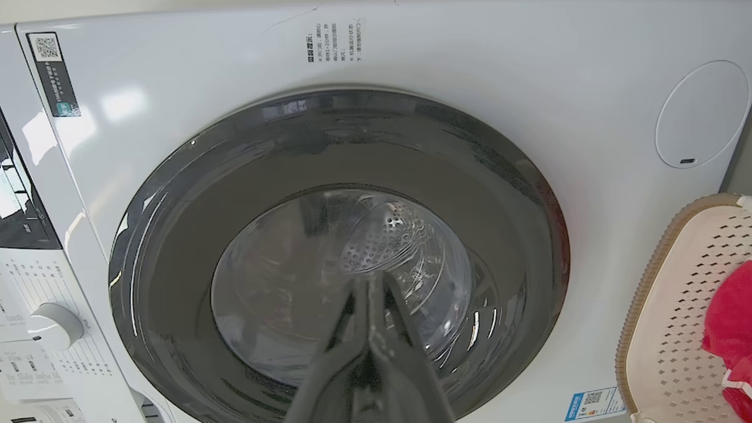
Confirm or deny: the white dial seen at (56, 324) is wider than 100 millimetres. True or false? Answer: false
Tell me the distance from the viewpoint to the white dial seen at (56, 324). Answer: Its depth is about 18.0 inches.
